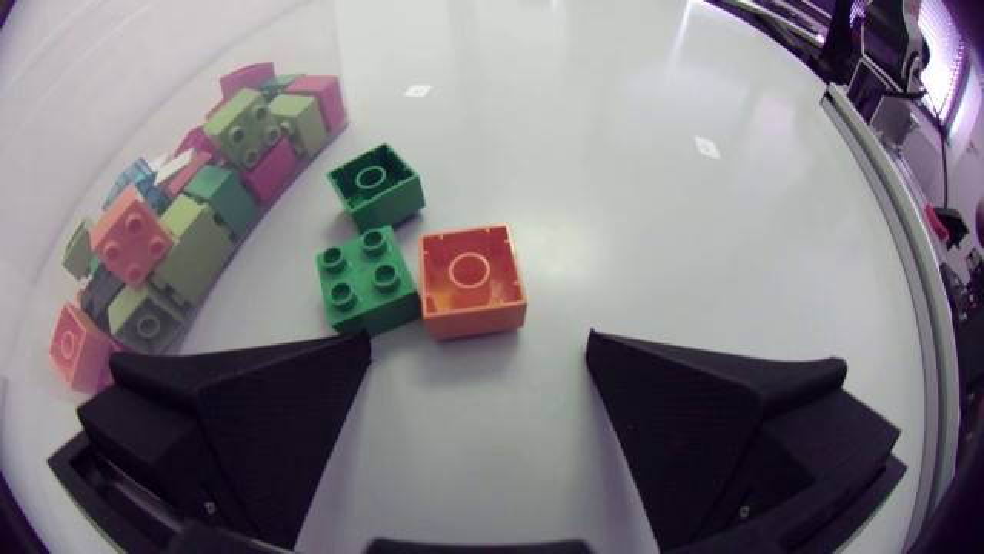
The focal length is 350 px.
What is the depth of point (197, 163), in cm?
10.9
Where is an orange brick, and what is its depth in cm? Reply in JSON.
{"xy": [472, 280], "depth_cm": 11.9}
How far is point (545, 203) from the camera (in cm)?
15.5
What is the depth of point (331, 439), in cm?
8.0
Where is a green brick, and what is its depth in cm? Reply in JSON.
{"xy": [368, 280], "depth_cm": 11.5}
